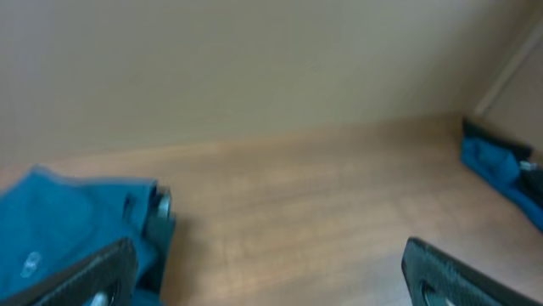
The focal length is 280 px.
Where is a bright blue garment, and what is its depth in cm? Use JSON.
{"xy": [490, 161], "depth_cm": 69.4}
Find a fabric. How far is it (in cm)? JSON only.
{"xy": [66, 216], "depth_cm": 34.9}
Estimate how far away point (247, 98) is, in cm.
63.3
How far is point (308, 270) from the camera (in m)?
0.454
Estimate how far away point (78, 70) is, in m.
0.483
